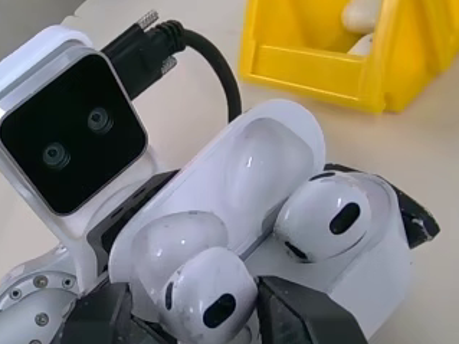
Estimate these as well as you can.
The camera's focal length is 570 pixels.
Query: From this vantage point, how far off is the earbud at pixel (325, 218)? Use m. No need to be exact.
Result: Around 0.11 m
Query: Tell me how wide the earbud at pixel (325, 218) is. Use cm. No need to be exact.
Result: Around 2 cm
